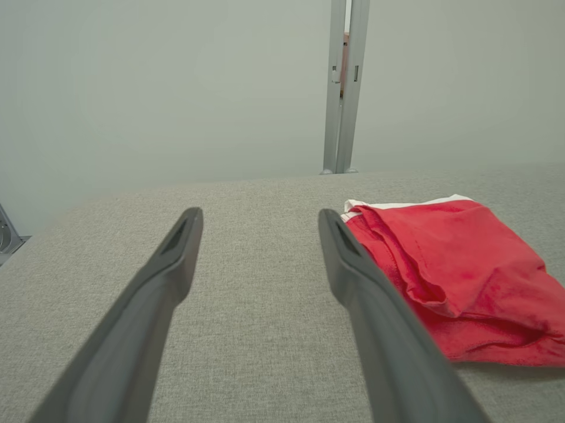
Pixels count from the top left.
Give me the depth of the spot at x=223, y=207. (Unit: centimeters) Around 39.6 centimeters.
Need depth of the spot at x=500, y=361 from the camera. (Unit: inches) 7.7 inches or so.
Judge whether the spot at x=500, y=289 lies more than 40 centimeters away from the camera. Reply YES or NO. NO
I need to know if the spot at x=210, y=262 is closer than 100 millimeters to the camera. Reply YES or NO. NO
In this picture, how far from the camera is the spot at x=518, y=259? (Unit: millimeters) Roughly 235 millimeters from the viewpoint.
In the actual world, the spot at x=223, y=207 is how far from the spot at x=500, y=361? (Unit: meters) The distance is about 0.316 meters.
